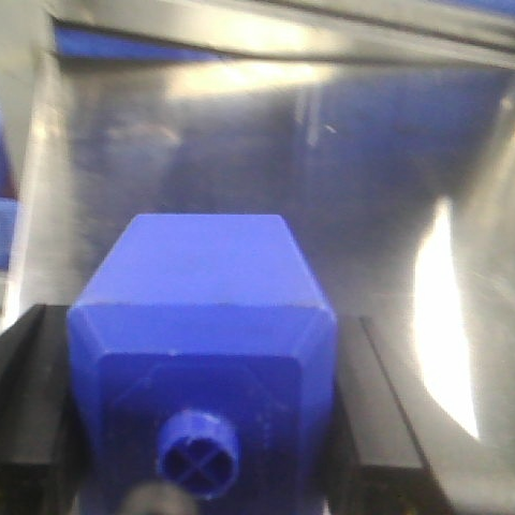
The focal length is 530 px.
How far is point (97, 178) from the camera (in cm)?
40.4
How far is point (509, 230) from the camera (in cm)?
41.6
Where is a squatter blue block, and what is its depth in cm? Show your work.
Pixel: (204, 322)
Opposite edges: (71, 364), (334, 364)
Size in the image = 334 - 71 = 263 px
Actual size ~ 4.1 cm
Distance from the camera = focal length * actual size / size in the image = 530 * 4.1 / 263 = 8.3 cm
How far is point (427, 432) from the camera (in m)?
0.075
